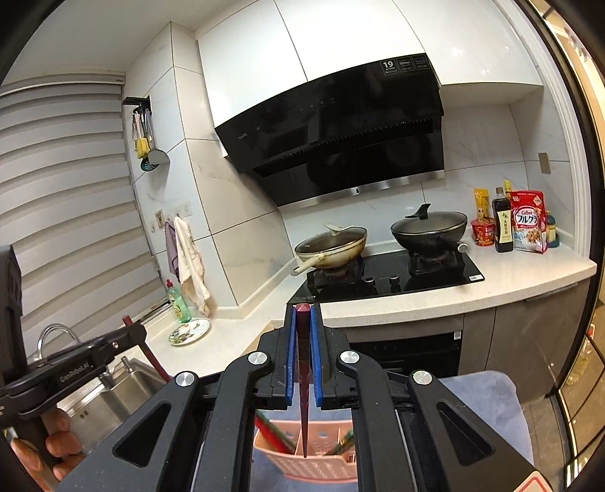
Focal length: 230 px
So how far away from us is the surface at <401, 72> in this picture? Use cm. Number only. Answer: 56.1
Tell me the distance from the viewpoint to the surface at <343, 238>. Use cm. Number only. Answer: 93.4
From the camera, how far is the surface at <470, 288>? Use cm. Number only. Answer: 61.3
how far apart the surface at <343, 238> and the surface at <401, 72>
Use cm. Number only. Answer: 68.8
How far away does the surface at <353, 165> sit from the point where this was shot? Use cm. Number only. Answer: 100.0
